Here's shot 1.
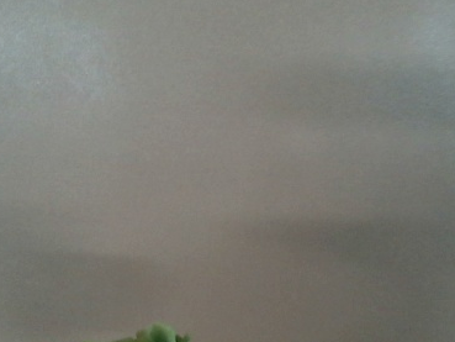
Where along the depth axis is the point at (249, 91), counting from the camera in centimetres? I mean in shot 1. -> Along the camera's viewing axis, the point at (249, 91) is 30.6 centimeters out.
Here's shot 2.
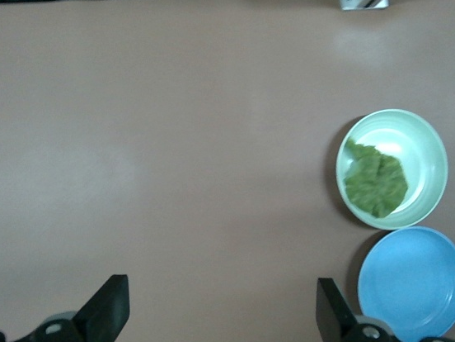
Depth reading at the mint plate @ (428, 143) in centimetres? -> The camera is separated from the mint plate @ (428, 143) by 52.7 centimeters.
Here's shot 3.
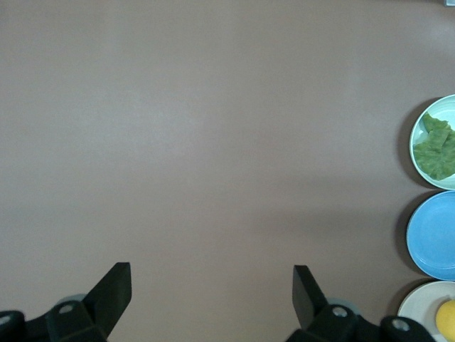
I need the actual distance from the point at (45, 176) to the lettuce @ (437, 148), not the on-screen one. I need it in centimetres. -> A string stretched from the point at (45, 176) to the lettuce @ (437, 148) would measure 85.1 centimeters.
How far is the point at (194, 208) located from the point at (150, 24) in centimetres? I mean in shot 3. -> The straight-line distance between the point at (194, 208) and the point at (150, 24) is 40.2 centimeters.
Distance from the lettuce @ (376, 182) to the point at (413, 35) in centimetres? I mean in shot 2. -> A straight line from the point at (413, 35) to the lettuce @ (376, 182) would be 27.3 centimeters long.
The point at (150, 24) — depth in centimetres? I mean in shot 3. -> The point at (150, 24) appears at a camera distance of 57.8 centimeters.
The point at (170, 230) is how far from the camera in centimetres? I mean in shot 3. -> The point at (170, 230) has a depth from the camera of 61.4 centimeters.
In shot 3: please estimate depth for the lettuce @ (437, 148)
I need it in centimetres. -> The distance from the camera to the lettuce @ (437, 148) is 57.7 centimeters.
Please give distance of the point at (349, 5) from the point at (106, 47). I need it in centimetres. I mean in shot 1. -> Measured in 3D, the distance from the point at (349, 5) to the point at (106, 47) is 14.8 centimeters.
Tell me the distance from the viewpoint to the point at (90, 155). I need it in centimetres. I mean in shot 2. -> The point at (90, 155) sits 49.5 centimeters from the camera.
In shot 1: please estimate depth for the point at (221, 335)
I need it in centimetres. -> The z-distance from the camera to the point at (221, 335) is 33.8 centimeters.
